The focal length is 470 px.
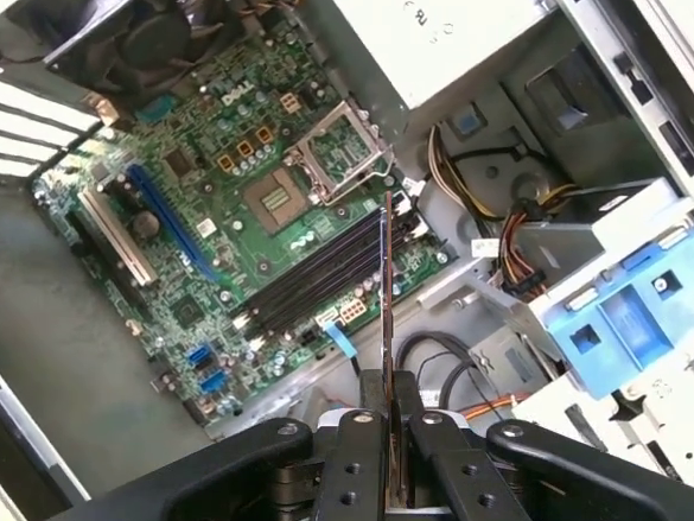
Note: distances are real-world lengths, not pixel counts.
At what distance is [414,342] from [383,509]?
11.82 inches

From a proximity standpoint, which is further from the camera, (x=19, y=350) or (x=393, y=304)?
(x=393, y=304)

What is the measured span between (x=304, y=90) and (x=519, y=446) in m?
0.314

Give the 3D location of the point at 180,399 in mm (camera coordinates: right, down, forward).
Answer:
(-135, 113, 382)

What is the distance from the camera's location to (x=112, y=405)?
0.316 m

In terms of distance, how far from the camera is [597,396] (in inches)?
8.28

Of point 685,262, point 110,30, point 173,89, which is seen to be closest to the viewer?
point 685,262

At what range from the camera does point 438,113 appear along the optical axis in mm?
288

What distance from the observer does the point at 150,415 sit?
0.342m

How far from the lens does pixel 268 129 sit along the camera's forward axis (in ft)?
1.174

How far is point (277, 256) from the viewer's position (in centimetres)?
36.8

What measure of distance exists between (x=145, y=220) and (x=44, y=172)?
9.3 cm

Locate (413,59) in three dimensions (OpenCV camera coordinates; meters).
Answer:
(0.031, -0.092, 0.214)

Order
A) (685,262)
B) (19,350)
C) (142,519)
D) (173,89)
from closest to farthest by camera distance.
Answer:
(142,519), (685,262), (19,350), (173,89)

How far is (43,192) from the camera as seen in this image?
1.227 ft

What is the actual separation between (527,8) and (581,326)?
0.147 m

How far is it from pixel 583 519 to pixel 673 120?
18.6 cm

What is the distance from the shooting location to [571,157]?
32.0cm

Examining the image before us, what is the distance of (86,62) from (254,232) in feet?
0.534

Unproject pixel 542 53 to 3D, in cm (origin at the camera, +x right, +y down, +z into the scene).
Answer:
(11.1, -11.7, 26.0)

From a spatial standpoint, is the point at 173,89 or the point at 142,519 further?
the point at 173,89

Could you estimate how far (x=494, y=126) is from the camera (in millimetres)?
362

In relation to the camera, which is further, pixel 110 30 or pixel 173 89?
pixel 173 89
